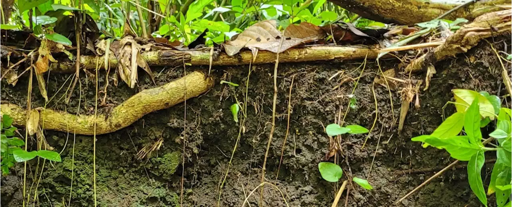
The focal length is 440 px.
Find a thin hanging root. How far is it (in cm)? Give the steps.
Location: (273, 124)
Opposite edges: (261, 203), (284, 30)
Size in pixels = sqrt((284 - 261)^2 + (203 - 30)^2) = 175 px
Actual size: about 47.5 cm
Depth = focal length * actual size / size in pixels = 440 * 47.5 / 175 = 119.4 cm
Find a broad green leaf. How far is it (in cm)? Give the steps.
Location: (452, 146)
Opposite edges: (411, 138), (481, 150)
Size in pixels = sqrt((481 - 411)^2 + (150 - 138)^2) = 71 px
Actual size: about 14.1 cm
Depth = focal length * actual size / size in pixels = 440 * 14.1 / 71 = 87.4 cm
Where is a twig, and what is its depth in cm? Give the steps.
Location: (412, 46)
Opposite edges: (379, 51), (444, 42)
Size in pixels = sqrt((444 - 379)^2 + (51 - 42)^2) = 66 px
Actual size: about 17.0 cm
Depth = focal length * actual size / size in pixels = 440 * 17.0 / 66 = 113.3 cm
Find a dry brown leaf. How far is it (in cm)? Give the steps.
Location: (253, 36)
Opposite edges: (225, 49), (275, 26)
Size in pixels = sqrt((275 - 225)^2 + (49 - 26)^2) = 55 px
Actual size: about 15.7 cm
Depth = focal length * actual size / size in pixels = 440 * 15.7 / 55 = 125.6 cm
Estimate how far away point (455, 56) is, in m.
1.082
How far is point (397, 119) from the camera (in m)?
1.163
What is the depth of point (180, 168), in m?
1.247
